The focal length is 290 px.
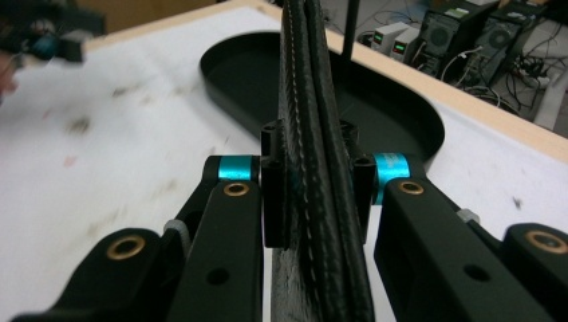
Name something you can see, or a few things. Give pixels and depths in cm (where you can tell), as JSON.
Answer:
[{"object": "tray", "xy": [227, 87]}, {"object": "wallet", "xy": [306, 81], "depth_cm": 8.6}]

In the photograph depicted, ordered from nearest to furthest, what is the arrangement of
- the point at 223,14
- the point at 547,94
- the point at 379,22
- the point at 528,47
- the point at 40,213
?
1. the point at 40,213
2. the point at 223,14
3. the point at 547,94
4. the point at 528,47
5. the point at 379,22

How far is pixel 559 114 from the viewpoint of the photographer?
4.243 ft

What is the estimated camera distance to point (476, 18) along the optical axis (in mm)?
1284

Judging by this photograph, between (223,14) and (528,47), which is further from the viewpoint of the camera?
(528,47)

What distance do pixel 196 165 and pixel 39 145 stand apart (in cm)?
17.3

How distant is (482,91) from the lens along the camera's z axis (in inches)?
56.43

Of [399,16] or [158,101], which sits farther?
[399,16]

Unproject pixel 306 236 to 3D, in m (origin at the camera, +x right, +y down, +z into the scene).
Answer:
(0.005, 0.017, 0.064)

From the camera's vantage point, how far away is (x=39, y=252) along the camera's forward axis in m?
0.22

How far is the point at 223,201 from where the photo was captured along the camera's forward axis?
72mm

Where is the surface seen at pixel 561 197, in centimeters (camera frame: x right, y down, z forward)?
(23.7, 3.2, 24.7)

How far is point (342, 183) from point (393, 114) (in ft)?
0.91

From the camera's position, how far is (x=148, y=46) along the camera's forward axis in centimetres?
45.1

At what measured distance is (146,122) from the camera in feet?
1.06

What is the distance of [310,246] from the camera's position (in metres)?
0.06

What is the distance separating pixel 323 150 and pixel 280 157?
0.02 m

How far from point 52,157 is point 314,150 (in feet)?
1.05
